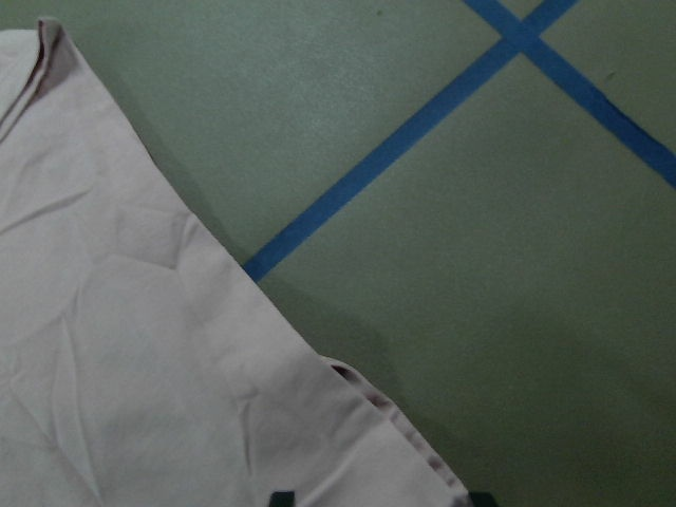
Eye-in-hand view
The depth of the spot at pixel (370, 198) is 20.5 cm.
Measured from the camera, the spot at pixel (135, 297) is 21.0 cm away.
The depth of the spot at pixel (231, 397) is 19.8 cm.
Seen from the camera, the spot at pixel (446, 381) lies at a depth of 18.8 cm.
The distance between the lens and the spot at pixel (290, 96) is 22.0 cm.
In this image, the depth of the spot at pixel (73, 457) is roughly 20.7 cm.
The estimated depth of the spot at pixel (555, 439) from the camera is 17.8 cm.
